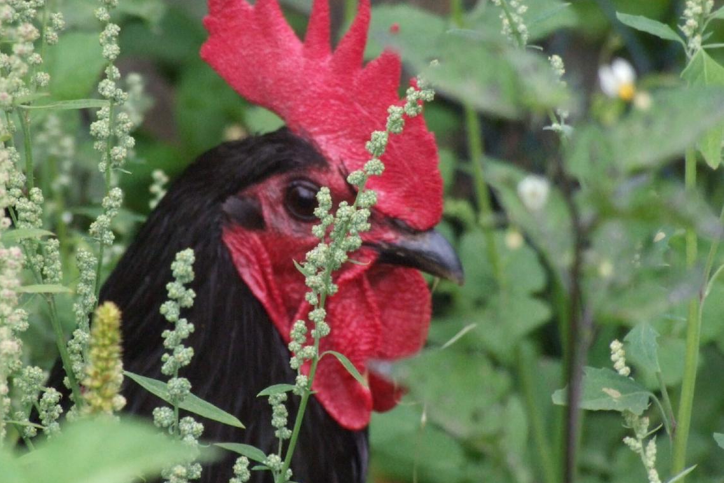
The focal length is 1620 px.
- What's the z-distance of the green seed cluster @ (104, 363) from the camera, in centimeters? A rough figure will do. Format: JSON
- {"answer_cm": 41}
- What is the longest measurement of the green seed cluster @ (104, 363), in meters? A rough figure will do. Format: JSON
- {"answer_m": 0.03}
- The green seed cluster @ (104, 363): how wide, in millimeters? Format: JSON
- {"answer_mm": 8}
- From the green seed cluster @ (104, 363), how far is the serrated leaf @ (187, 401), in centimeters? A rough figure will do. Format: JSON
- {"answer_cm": 9}
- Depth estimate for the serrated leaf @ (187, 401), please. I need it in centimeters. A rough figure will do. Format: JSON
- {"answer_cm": 50}
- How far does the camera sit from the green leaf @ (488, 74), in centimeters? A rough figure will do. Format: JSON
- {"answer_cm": 41}
